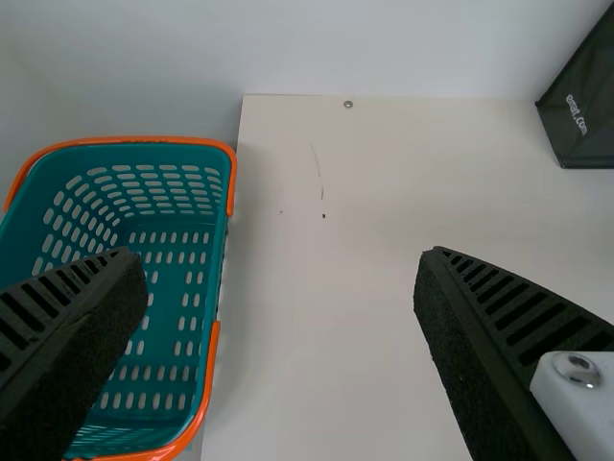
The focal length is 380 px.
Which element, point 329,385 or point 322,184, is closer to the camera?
point 329,385

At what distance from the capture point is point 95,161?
52.2 centimetres

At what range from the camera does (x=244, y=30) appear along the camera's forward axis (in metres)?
0.514

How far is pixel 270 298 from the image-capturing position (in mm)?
452

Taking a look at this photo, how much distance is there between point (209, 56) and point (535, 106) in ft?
1.707

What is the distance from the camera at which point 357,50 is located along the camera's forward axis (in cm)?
53.9

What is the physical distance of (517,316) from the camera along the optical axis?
83mm

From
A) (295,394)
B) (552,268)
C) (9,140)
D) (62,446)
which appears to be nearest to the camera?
(62,446)

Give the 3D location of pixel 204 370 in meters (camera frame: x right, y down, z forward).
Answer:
(-0.094, 0.133, 0.342)

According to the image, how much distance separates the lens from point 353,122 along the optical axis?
22.93 inches

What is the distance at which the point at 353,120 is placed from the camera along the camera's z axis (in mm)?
583

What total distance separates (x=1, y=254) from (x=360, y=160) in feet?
1.497

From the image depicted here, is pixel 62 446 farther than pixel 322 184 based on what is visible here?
No

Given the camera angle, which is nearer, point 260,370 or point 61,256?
point 260,370

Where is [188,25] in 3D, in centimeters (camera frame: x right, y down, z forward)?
(-16.2, -27.2, 50.8)

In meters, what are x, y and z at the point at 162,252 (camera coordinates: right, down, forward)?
(-0.243, 0.046, 0.628)

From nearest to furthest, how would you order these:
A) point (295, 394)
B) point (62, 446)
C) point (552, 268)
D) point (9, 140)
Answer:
point (62, 446)
point (295, 394)
point (552, 268)
point (9, 140)

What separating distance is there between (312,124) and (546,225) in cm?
36.0

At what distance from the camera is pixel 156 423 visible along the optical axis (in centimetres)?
47.4

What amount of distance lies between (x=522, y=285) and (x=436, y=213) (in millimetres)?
438

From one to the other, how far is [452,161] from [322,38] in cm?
25.6

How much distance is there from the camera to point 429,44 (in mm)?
528

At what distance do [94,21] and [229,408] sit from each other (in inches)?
20.69
